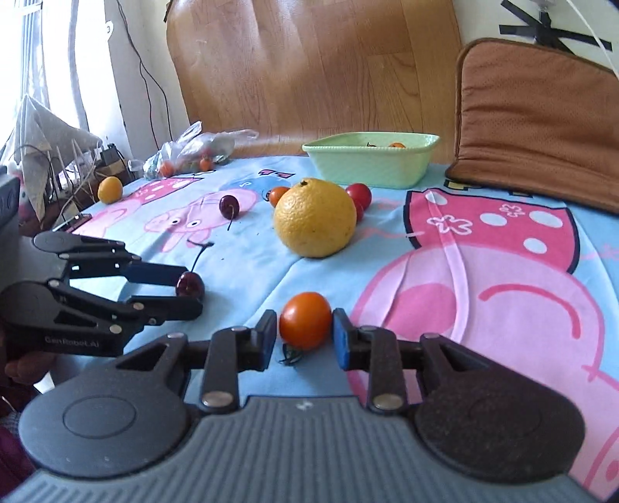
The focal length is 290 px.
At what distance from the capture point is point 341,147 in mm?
333

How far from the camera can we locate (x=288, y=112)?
0.608 meters

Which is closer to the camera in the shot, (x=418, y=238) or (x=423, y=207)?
(x=418, y=238)

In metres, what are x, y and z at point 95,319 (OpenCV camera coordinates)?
(-0.117, 0.040, 0.130)

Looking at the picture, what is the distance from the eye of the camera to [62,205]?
0.650 meters

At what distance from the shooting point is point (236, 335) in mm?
100

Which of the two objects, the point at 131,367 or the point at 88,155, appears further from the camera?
the point at 88,155

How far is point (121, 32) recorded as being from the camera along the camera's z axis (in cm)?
60.7

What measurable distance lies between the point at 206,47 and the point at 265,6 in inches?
8.91

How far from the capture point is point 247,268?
9.29 inches

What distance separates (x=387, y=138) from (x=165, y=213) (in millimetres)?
383

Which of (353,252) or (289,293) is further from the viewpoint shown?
(353,252)

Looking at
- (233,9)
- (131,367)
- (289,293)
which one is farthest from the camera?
(233,9)

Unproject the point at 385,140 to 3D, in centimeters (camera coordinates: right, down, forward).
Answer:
(14.3, -18.8, 45.8)

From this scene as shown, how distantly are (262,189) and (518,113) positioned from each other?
0.441 metres

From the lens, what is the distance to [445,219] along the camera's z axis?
0.822 ft

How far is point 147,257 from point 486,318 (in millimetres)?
314

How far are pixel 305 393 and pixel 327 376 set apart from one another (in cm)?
1.5

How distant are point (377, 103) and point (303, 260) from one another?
0.418 metres

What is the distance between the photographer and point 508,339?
0.127 meters

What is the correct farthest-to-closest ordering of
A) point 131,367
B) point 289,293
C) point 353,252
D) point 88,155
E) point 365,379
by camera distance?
point 88,155
point 353,252
point 289,293
point 365,379
point 131,367

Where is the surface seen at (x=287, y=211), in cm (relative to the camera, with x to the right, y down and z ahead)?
(-1.1, -2.9, 21.6)

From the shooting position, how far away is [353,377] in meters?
0.137
